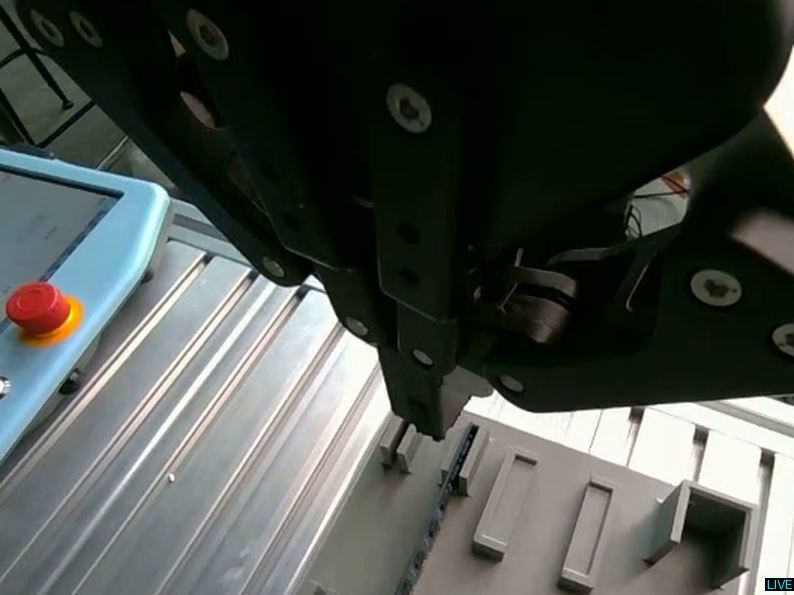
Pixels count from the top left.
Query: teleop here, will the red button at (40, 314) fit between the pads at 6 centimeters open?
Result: Yep.
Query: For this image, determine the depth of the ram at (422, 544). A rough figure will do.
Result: About 30 centimeters.
